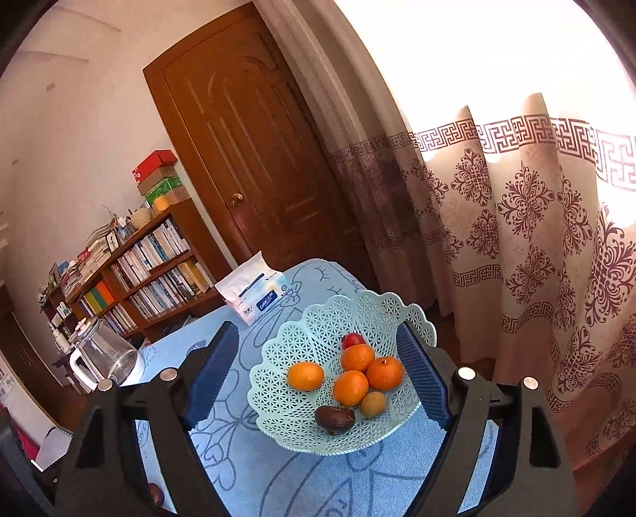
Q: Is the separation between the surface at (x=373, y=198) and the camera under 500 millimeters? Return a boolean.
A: False
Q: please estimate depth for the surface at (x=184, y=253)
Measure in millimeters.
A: 1233 millimeters
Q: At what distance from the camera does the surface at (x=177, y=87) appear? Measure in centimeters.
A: 101.3 centimeters
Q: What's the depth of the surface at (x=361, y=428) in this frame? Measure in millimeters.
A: 200 millimeters
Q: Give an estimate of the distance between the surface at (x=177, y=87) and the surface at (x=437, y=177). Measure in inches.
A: 58.7 inches
